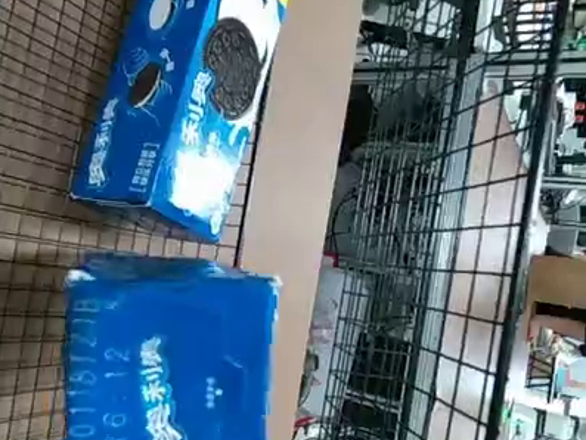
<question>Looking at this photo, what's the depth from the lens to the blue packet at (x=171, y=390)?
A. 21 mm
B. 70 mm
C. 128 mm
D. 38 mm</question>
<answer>C.</answer>
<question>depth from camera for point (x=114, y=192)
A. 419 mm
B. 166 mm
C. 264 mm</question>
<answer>C.</answer>
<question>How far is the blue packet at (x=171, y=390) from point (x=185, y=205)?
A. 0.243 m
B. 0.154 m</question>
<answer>B.</answer>
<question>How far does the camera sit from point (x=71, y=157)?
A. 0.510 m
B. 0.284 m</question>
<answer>B.</answer>
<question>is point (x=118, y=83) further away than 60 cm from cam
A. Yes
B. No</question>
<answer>B.</answer>
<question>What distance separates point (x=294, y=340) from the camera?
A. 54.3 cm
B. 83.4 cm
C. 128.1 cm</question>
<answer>A.</answer>
